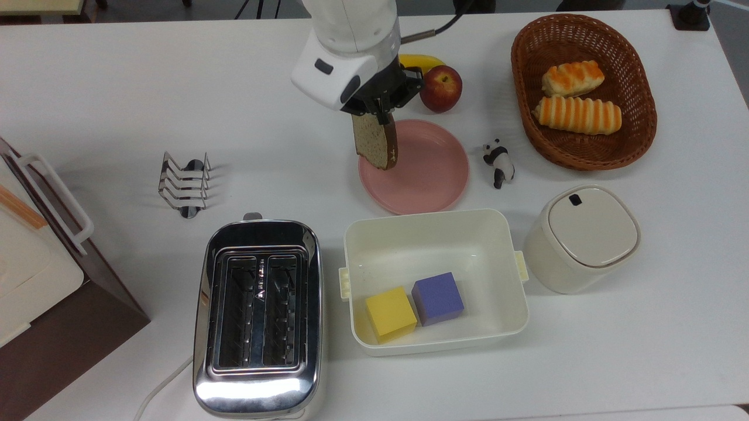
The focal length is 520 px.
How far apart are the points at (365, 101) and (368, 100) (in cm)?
0.7
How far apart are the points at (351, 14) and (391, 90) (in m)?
0.200
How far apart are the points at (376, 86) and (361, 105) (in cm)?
10.3
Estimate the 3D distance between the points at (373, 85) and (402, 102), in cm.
10.3
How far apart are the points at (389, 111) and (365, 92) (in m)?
0.106
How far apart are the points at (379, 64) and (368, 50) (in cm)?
3.2
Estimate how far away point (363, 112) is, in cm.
70.6
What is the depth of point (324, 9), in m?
0.467
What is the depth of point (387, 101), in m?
0.677
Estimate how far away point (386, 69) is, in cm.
58.4
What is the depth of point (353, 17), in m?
0.473
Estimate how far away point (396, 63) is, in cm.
60.3
